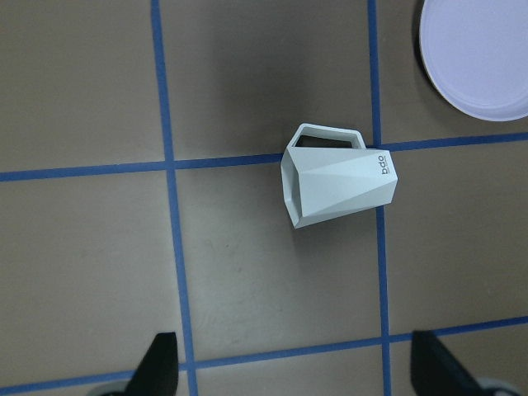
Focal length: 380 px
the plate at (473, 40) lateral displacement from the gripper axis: 22.9 centimeters to the right.
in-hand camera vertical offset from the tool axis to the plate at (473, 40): 21.1 centimeters up.
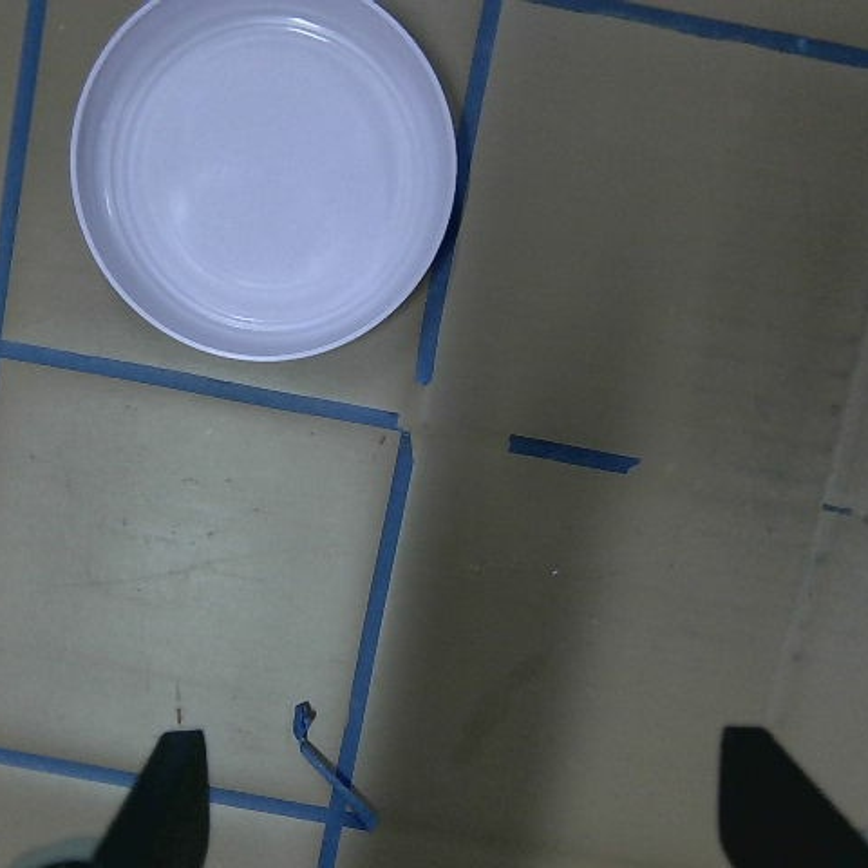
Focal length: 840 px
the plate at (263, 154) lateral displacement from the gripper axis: 8.8 centimeters to the left.
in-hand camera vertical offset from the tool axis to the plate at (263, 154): 17.8 centimeters up.
